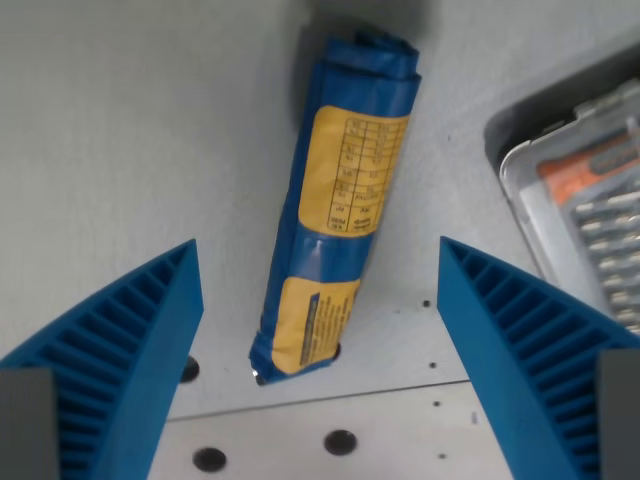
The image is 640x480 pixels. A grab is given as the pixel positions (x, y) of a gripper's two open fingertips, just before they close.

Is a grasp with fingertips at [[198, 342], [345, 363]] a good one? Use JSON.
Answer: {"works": false, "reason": "off_balance"}

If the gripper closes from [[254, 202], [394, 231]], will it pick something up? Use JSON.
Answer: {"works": true}

